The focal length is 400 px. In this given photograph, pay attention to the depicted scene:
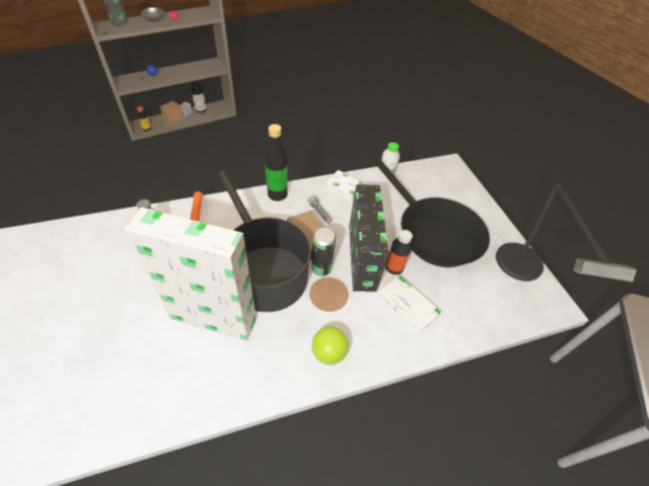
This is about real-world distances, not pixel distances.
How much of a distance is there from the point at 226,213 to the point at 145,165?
4.102ft

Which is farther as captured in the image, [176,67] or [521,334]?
[176,67]

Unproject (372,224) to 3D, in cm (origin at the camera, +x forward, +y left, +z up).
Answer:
(91.2, -11.0, 4.3)

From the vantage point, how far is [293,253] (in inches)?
40.88

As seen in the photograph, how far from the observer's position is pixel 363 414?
139.3 centimetres

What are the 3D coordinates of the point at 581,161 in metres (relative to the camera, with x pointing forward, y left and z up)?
(2.374, -1.531, 0.486)

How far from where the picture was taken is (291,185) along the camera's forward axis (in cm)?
120.6

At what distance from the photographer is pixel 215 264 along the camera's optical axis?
0.67 meters

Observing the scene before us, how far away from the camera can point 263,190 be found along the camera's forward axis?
1185 mm

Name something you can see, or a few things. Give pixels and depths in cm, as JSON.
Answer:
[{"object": "pan", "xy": [441, 228], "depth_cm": 112.9}, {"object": "can", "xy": [322, 251], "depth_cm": 92.2}, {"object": "bottle", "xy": [390, 158], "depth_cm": 119.5}]

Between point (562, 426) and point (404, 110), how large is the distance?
6.392 feet

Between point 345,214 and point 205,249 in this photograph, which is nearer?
point 205,249

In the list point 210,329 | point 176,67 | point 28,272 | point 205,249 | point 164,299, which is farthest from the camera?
point 176,67

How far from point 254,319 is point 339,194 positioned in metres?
0.47

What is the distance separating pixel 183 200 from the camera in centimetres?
114.0

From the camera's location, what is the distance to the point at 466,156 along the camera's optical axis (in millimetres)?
2337

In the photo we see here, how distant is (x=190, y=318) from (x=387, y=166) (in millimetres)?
719

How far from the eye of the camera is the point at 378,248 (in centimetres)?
86.8
